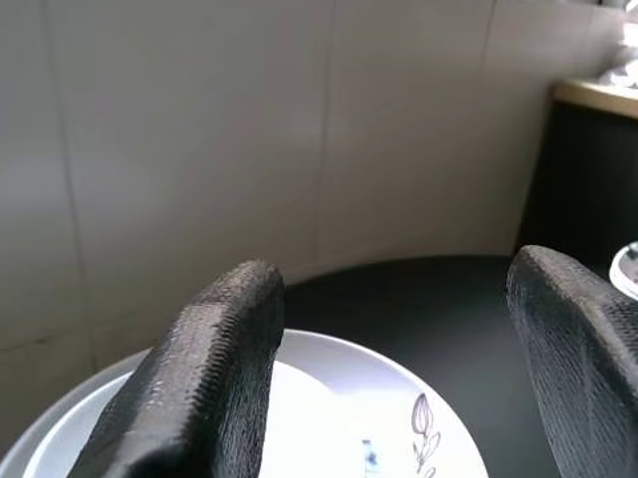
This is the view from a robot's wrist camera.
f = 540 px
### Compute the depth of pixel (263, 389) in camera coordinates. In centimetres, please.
8 centimetres

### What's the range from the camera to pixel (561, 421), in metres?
0.08 metres

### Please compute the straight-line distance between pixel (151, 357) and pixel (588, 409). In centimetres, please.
6 centimetres

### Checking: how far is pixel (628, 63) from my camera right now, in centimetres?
70 centimetres

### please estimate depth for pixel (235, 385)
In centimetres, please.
7 centimetres

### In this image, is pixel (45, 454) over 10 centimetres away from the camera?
Yes

